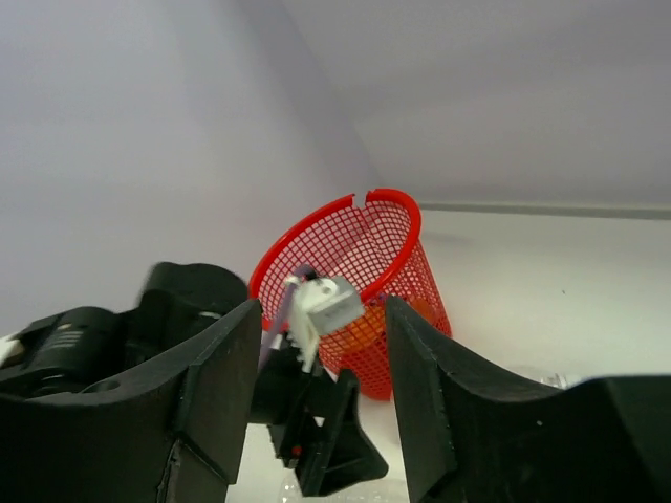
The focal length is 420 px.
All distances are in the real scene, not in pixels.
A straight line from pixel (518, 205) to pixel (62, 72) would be 77 cm long.
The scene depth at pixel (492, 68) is 62 cm.
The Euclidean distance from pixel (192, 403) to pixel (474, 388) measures 5 cm.
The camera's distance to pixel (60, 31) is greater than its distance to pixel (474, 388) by 51 cm.
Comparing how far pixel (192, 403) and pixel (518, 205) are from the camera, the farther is pixel (518, 205).
